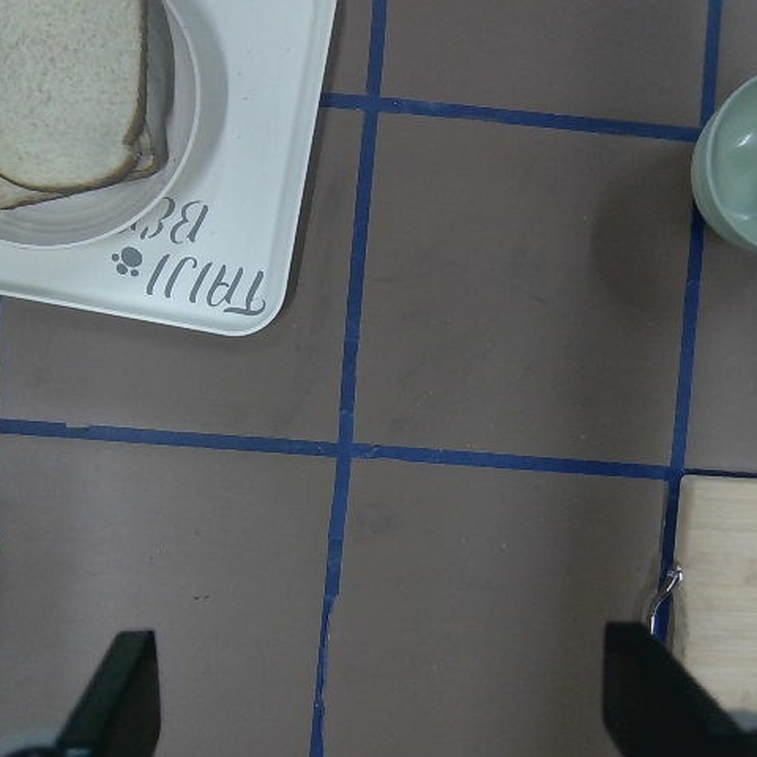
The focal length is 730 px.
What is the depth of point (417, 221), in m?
0.502
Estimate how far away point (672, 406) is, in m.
0.514
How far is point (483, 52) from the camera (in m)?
0.500
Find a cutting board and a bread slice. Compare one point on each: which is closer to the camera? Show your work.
Cutting board: pixel (748, 607), depth ≈ 50.1 cm
Bread slice: pixel (57, 67), depth ≈ 44.5 cm
Comparison: 44.5 < 50.1
Closer to the camera: bread slice
